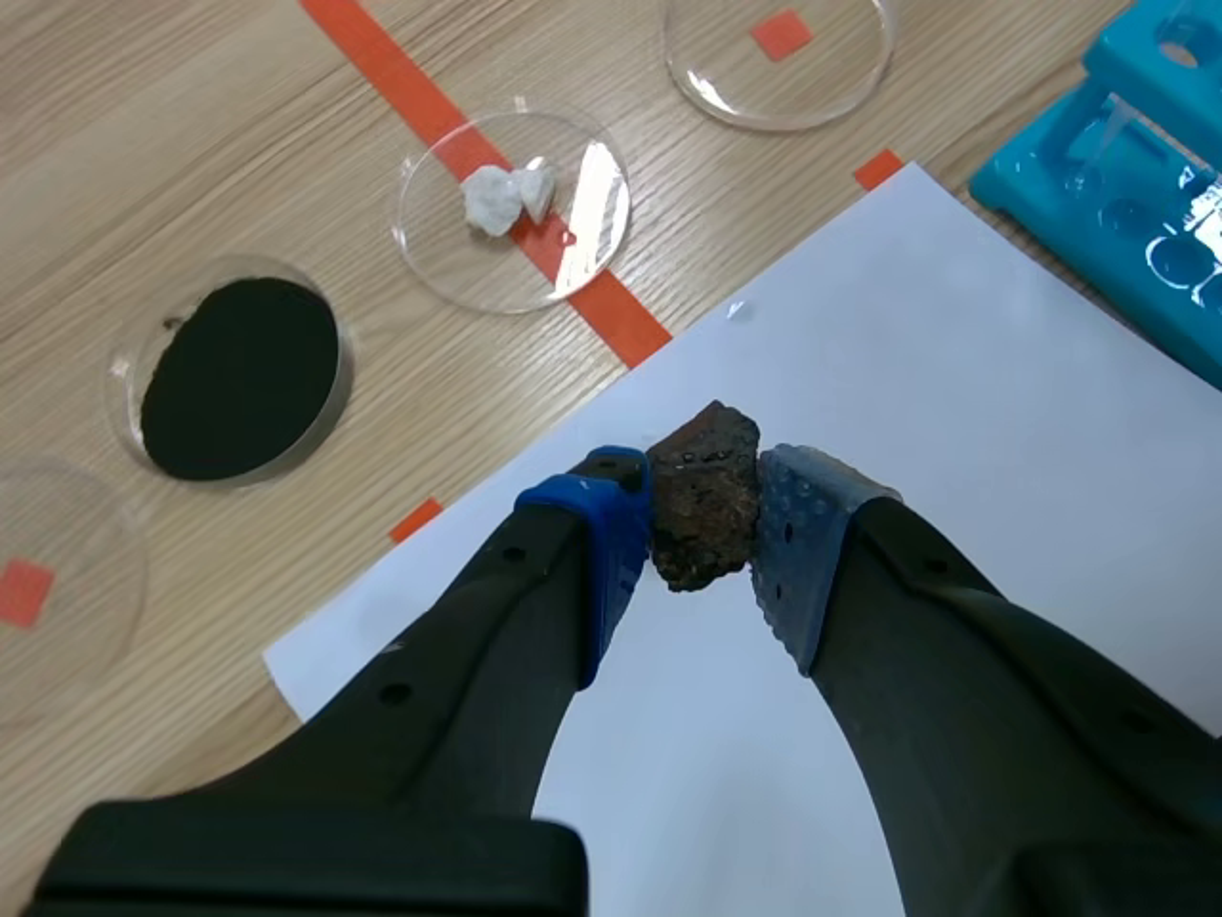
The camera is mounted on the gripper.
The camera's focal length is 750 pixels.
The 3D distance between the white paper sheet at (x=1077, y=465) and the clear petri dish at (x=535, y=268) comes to 201 mm.
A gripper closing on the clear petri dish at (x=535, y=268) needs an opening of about 92 mm.
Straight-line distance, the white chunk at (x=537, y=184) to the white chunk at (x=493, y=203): 18 mm.
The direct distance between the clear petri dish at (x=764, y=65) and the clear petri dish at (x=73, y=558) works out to 319 mm.
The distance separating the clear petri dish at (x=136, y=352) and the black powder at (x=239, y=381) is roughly 47 mm.
